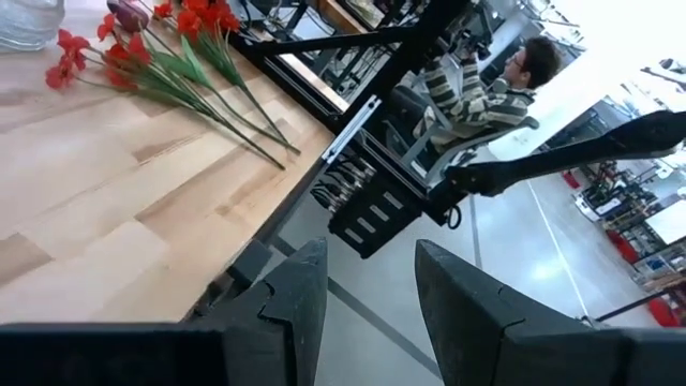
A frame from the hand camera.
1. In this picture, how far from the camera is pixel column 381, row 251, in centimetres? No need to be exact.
215 centimetres
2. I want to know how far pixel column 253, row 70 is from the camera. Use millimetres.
655 millimetres
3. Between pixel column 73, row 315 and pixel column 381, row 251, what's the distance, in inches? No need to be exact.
77 inches
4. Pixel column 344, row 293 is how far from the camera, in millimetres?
1723 millimetres
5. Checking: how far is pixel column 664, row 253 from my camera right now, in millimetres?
5041 millimetres
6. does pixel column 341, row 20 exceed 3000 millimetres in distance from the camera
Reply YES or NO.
NO
